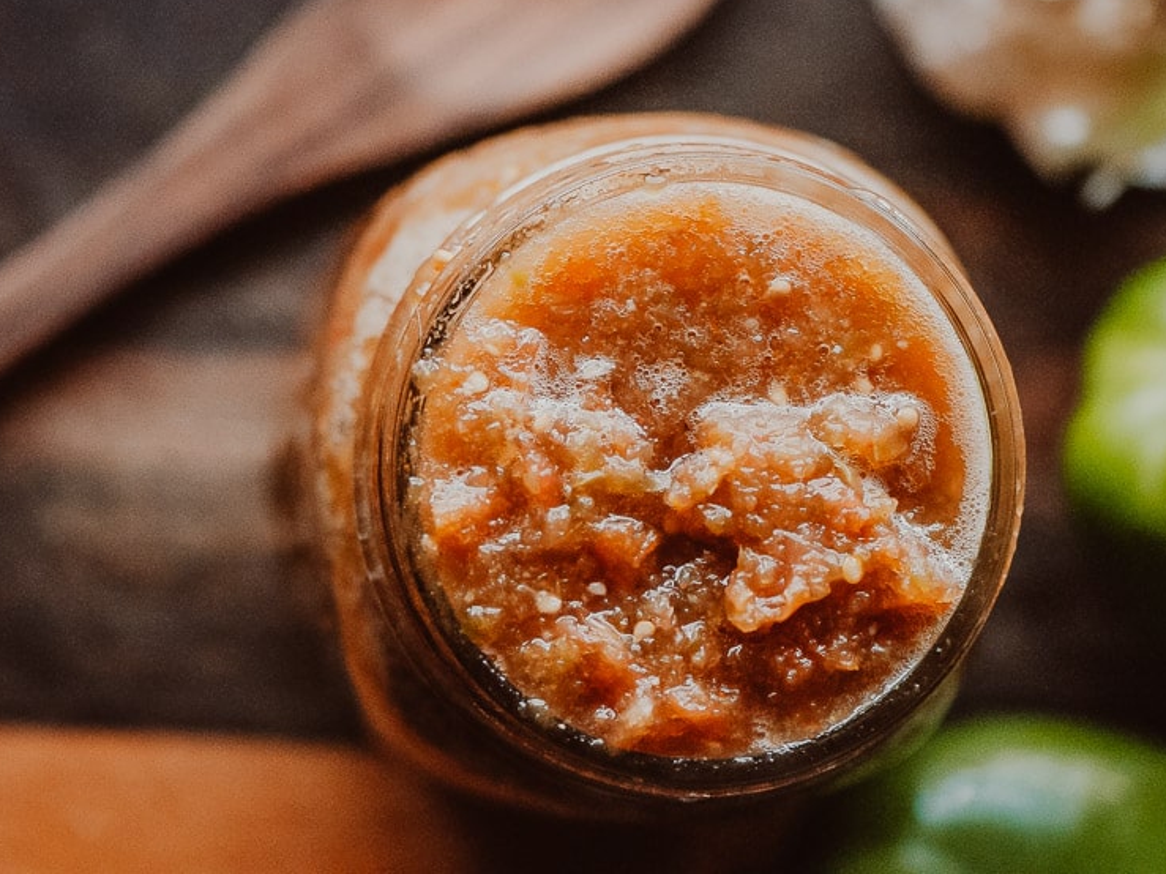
Find the real distance, not the image one, between the mason jar at (658, 467) and the jar rim at (439, 321). Use a full sentence.

A straight line from the mason jar at (658, 467) to the jar rim at (439, 321) would be 3.1 cm long.

Report the depth value at the mason jar at (658, 467). Use a full sentence.

From the look of it, the mason jar at (658, 467) is 26.2 cm from the camera.

What depth does the camera see the jar rim at? Use a full sentence.

From the lens, the jar rim is about 26.5 cm away.

Camera distance of the surface at (855, 680)? Use a full sentence.

The picture puts the surface at (855, 680) at a depth of 26.7 cm.

Camera distance of the surface at (863, 267)? Use a full sentence.

From the look of it, the surface at (863, 267) is 27.0 cm from the camera.

